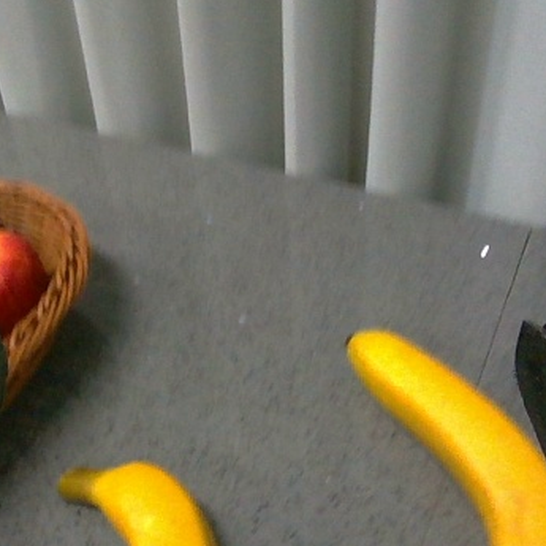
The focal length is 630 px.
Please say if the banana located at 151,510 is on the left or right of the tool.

Going by the photo, left.

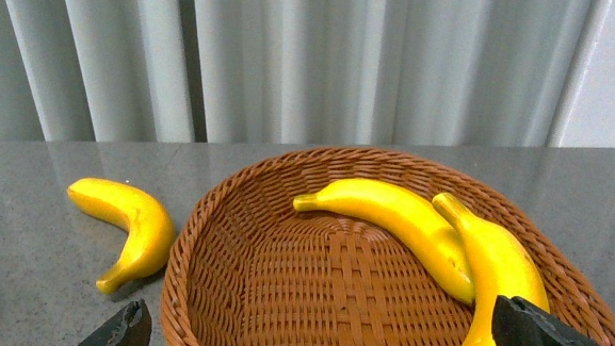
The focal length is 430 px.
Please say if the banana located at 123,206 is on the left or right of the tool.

Going by the photo, left.

